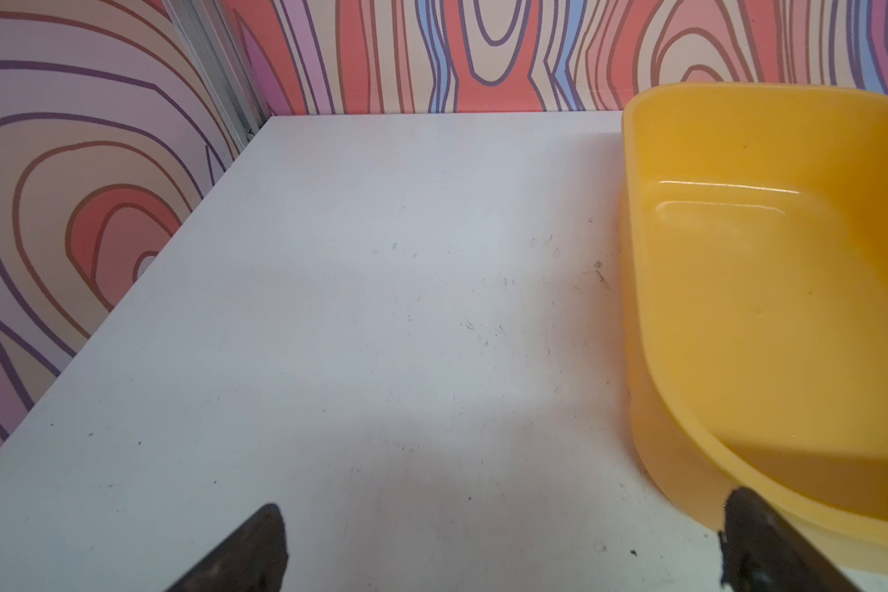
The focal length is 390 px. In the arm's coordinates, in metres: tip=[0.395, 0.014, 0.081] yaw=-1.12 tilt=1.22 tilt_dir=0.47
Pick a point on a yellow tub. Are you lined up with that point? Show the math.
Yellow tub: pixel (819, 222)
Going straight down, the gripper lands at: (477, 588)
Offset right in the image ≈ 0.224 m
Offset up in the image ≈ 0.177 m
Image right, in the arm's axes = (cos(yaw), sin(yaw)) = (cos(-1.12), sin(-1.12)) = (0.436, -0.900)
Image up, in the arm's axes = (-sin(yaw), cos(yaw)) = (0.900, 0.436)
Move = offset right * image right + offset up * image up = 0.224 * (0.436, -0.900) + 0.177 * (0.900, 0.436) = (0.257, -0.124) m
Goal = tip + move = (0.395, 0.014) + (0.257, -0.124) = (0.652, -0.110) m
Distance to move = sqrt(0.257^2 + (-0.124)^2) = 0.285 m
Lined up (within 0.02 m)? 0.285 >= 0.02, so no
